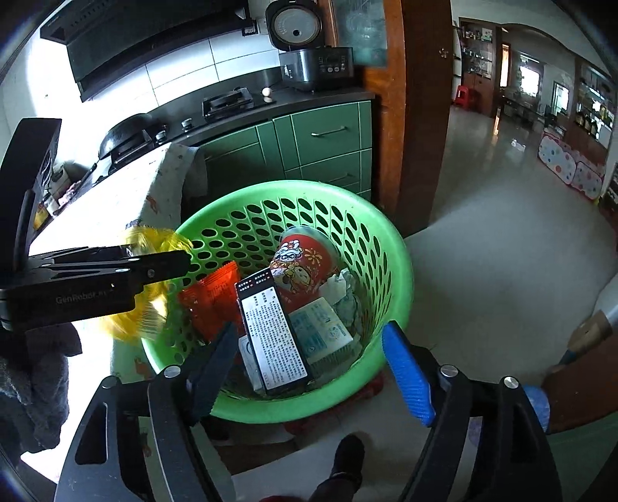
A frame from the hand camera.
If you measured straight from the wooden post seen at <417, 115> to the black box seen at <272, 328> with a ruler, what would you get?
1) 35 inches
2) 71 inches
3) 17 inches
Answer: 1
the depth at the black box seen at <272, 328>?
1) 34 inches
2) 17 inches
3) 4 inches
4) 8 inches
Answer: 4
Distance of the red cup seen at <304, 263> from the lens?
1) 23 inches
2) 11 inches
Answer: 2
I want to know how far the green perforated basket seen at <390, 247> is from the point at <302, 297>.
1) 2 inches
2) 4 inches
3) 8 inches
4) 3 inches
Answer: 2
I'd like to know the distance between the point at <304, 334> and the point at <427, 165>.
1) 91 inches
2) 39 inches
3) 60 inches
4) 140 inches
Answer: 2
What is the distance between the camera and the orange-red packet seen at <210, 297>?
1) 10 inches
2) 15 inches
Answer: 1
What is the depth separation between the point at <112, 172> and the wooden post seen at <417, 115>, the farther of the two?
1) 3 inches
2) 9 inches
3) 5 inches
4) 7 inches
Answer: 3
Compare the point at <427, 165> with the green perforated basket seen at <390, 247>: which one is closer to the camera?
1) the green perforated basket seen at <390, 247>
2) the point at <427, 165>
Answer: 1
